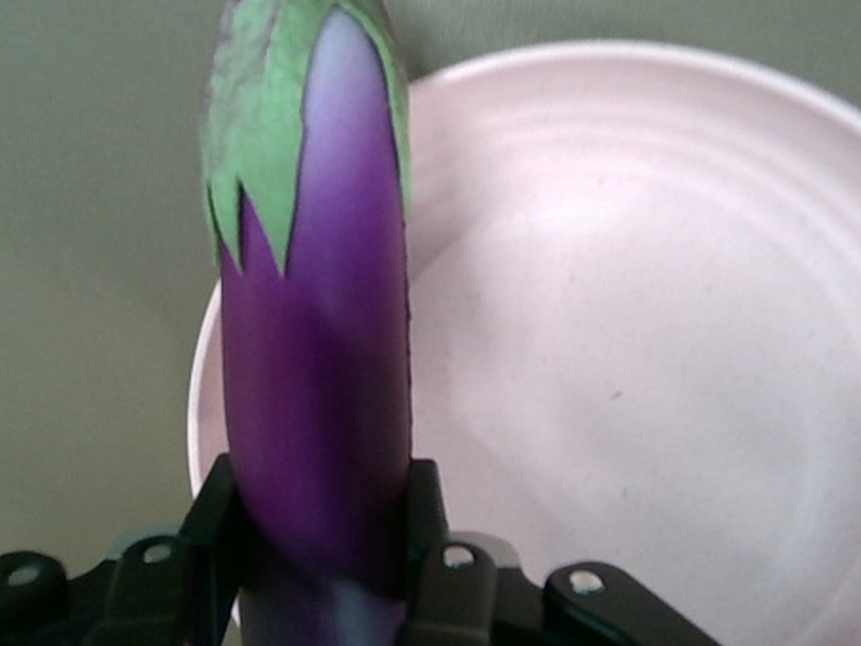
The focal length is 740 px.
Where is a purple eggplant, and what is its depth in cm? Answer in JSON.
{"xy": [303, 133], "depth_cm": 12.3}
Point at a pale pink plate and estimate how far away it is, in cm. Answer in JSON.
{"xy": [691, 279], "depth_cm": 18.0}
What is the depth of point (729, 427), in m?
0.181
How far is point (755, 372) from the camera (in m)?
0.178
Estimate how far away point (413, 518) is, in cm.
13.4
